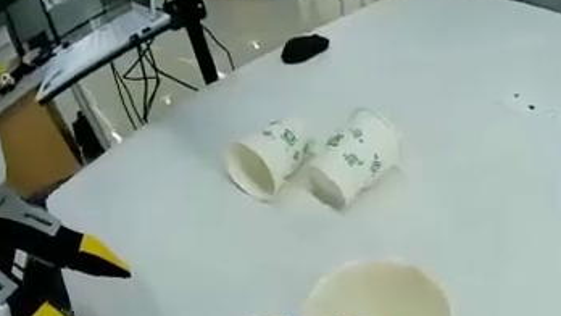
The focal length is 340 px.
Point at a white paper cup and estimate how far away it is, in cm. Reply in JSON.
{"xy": [265, 158], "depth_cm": 32.7}
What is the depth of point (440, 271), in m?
0.265
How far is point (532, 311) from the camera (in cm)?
21.3
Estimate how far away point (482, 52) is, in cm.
55.6
